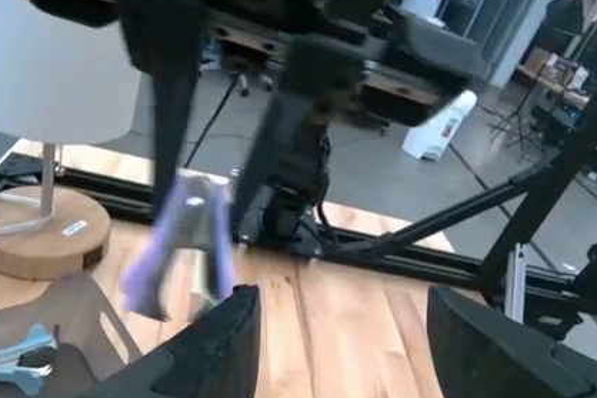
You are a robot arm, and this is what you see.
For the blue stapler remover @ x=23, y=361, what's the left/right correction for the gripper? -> left: 253 mm
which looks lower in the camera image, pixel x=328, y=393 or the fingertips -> pixel x=328, y=393
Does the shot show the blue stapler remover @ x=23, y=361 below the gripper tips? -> yes
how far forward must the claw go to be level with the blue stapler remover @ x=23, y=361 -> 235 mm
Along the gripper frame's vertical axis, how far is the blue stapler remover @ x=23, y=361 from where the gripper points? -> down: 186 mm
